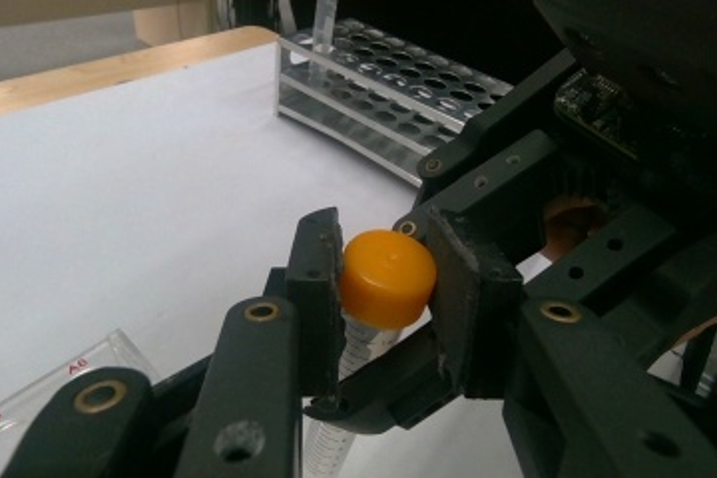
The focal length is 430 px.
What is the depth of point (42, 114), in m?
0.358
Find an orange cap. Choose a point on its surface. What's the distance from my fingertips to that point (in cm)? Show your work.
Where the fingertips would meet: pixel (376, 246), depth ~ 11.2 cm
Orange cap: pixel (387, 281), depth ~ 8.3 cm
Ahead = object depth - fingertip depth = 8.3 - 11.2 = -2.9 cm
Right of the fingertips ~ 0.0 cm
Down from the fingertips ~ 0.6 cm
Total distance = sqrt(ahead**2 + right**2 + down**2) = sqrt((-2.9)**2 + 0.0**2 + 0.6**2) = 3.0 cm
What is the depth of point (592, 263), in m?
0.092
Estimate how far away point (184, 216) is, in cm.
29.7
